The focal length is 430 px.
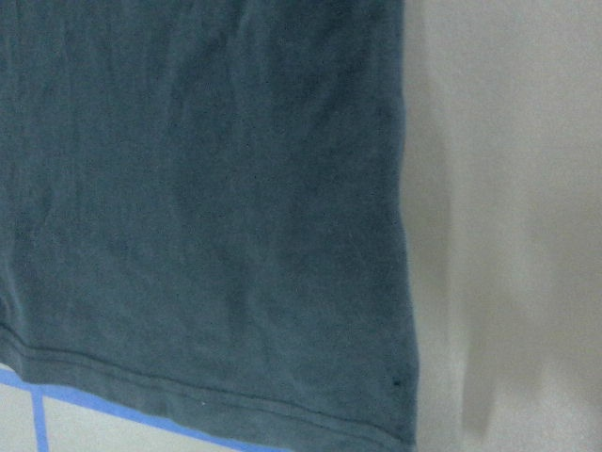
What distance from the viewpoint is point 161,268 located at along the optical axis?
20.3 centimetres

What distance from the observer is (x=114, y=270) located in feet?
0.706

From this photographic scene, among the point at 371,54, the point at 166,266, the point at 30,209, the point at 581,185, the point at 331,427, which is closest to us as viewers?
the point at 581,185

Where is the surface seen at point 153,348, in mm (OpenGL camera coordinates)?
(-72, -60, -212)

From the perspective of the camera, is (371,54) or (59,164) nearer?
(371,54)

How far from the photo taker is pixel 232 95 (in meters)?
0.176

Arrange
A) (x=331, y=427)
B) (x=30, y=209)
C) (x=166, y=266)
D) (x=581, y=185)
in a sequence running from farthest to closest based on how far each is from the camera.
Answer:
1. (x=30, y=209)
2. (x=166, y=266)
3. (x=331, y=427)
4. (x=581, y=185)

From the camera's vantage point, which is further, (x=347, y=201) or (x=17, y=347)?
(x=17, y=347)

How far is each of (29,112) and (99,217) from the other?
7.0 centimetres

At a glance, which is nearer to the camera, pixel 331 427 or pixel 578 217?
pixel 578 217

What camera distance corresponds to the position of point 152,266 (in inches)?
8.08

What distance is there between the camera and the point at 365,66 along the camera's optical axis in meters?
0.153

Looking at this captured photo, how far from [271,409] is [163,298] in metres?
0.071

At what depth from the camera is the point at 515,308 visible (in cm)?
14.4

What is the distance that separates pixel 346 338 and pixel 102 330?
0.132 m

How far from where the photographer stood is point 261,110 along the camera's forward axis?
172 mm

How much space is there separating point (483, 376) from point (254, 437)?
104 millimetres

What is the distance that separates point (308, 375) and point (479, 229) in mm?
88

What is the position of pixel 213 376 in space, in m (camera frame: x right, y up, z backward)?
(-0.041, -0.069, -0.198)

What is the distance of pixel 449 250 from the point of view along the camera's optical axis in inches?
5.93

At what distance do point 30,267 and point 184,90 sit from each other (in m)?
0.137

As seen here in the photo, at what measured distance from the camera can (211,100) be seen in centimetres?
18.1

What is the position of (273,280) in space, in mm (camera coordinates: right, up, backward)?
(-12, -23, -179)
